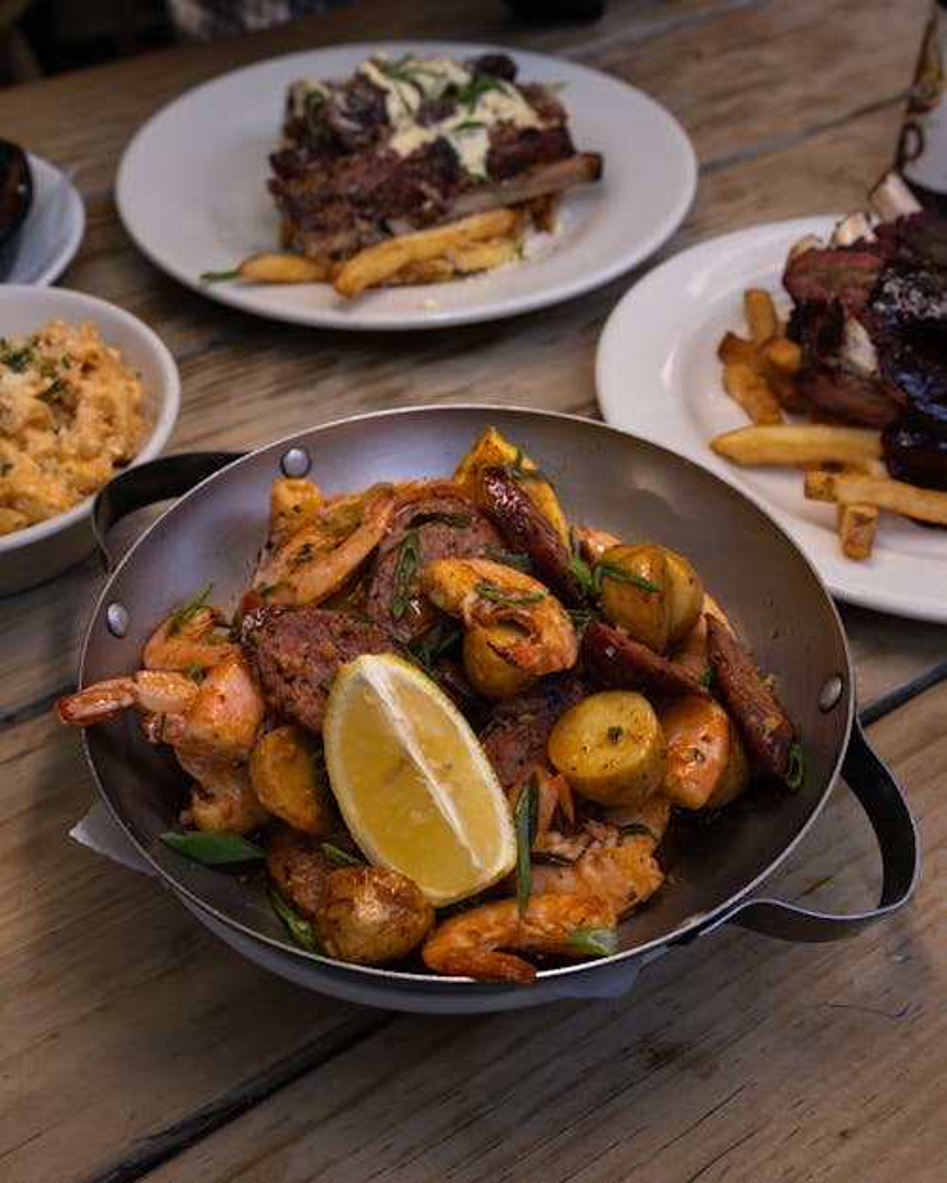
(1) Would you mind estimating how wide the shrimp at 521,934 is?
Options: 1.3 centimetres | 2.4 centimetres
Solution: 2.4 centimetres
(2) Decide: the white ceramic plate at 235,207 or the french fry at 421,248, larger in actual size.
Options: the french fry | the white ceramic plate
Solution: the white ceramic plate
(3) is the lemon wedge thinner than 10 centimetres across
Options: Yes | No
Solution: Yes
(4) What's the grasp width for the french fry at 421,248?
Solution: 1.3 centimetres
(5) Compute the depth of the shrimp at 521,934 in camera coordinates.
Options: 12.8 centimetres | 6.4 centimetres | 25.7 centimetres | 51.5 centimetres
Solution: 51.5 centimetres
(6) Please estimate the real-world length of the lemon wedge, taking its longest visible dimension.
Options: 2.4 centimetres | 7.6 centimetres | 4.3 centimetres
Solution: 7.6 centimetres
